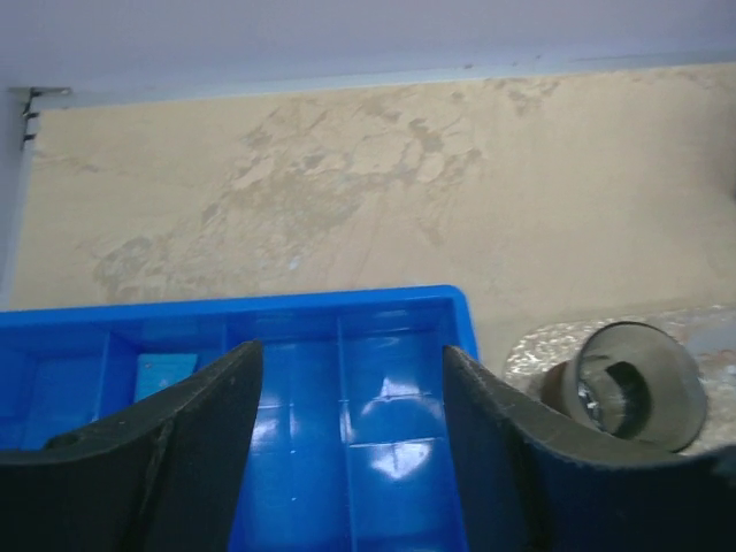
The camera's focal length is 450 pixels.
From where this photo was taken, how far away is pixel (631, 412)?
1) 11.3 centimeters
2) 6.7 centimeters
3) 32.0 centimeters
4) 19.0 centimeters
3
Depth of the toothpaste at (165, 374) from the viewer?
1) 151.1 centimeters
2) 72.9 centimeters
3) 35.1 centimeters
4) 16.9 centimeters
3
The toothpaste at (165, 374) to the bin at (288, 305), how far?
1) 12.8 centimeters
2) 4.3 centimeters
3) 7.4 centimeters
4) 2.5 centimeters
1
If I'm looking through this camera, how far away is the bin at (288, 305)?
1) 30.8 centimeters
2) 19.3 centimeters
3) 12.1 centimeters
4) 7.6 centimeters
1
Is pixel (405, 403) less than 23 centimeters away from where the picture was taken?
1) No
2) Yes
1
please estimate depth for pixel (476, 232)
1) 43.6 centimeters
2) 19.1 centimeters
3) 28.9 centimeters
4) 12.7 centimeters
1
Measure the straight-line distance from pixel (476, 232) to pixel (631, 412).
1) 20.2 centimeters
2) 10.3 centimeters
1
